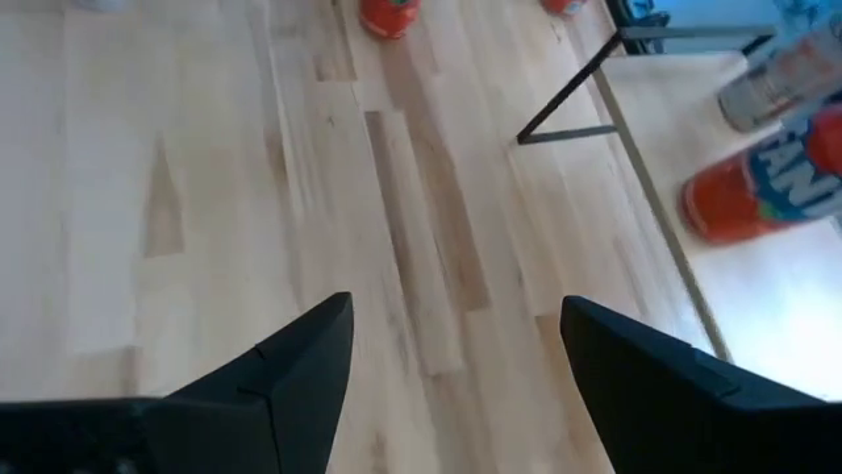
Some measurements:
### A gripper heading camera-left to come level with the canned beverage near (x=796, y=78) halts here. Which error is this, stopped short or overshot?
Overshot

### Would pushing the can near (x=770, y=190) toward the gripper mean moving it leftward in the camera's view?
Yes

